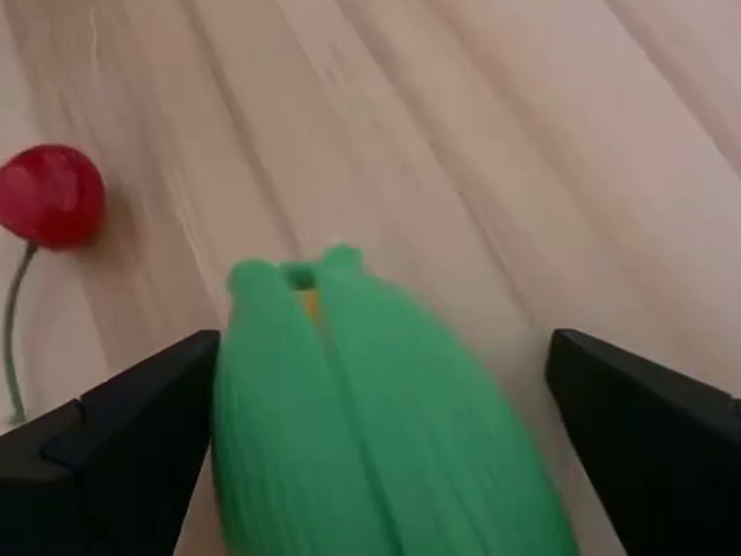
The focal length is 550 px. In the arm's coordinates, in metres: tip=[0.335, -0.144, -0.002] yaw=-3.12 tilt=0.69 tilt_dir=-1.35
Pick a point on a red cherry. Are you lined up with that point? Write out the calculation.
Red cherry: at (44, 188)
Going straight down, the gripper lands at: (400, 351)
Offset right in the picture ≈ -0.078 m
Offset up in the picture ≈ 0.036 m
Picture right, in the arm's axes = (cos(yaw), sin(yaw)) = (cos(-3.12), sin(-3.12)) = (-1.000, -0.022)
Picture up, in the arm's axes = (-sin(yaw), cos(yaw)) = (0.022, -1.000)
Move = offset right × picture right + offset up × picture up = -0.078 × (-1.000, -0.022) + 0.036 × (0.022, -1.000) = (0.079, -0.034) m
New position = tip + move = (0.335, -0.144) + (0.079, -0.034) = (0.414, -0.178) m
Distance to move = √(0.079² + (-0.034)²) = 0.086 m
Lined up (within 0.02 m)? 0.086 ≥ 0.02, so no
